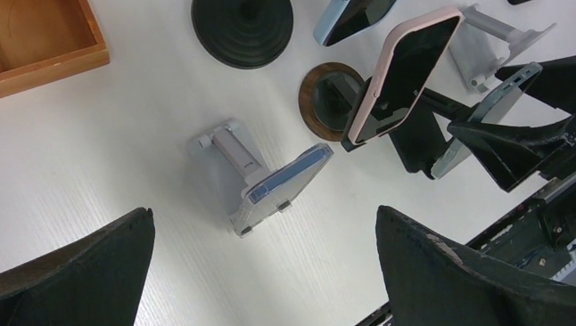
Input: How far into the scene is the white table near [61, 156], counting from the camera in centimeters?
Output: 34.9 cm.
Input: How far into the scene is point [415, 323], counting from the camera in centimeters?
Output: 11.0 cm.
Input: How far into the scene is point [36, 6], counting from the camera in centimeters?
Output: 33.9 cm.
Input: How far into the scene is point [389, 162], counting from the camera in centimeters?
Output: 49.2 cm.
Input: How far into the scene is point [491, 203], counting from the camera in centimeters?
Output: 56.0 cm.
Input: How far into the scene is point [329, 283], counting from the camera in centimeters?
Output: 45.8 cm.
